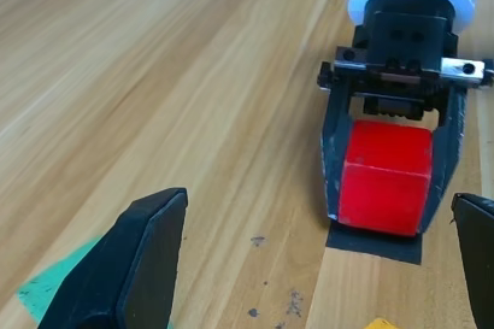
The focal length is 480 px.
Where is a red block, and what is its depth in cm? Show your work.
Pixel: (387, 169)
Opposite edges: (377, 230), (394, 124)
Apparent size = sqrt((394 - 377)**2 + (230 - 124)**2) = 107 px
Real size ~ 5.4 cm
Distance = focal length * real size / apparent size = 480 * 5.4 / 107 = 24.2 cm
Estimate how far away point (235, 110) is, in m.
0.33
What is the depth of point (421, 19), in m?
0.25
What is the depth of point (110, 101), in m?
0.34
